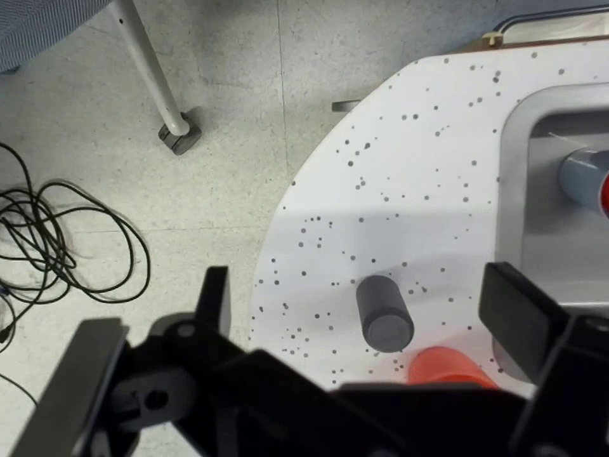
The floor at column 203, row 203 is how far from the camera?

around 35.3 in

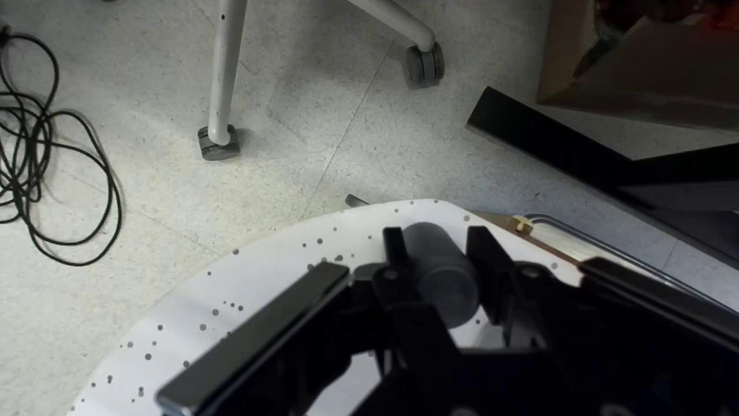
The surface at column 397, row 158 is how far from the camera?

around 30.3 in

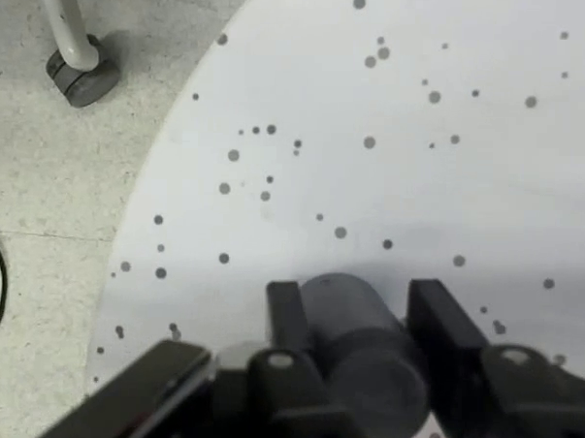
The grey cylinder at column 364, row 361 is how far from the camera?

around 5.6 in

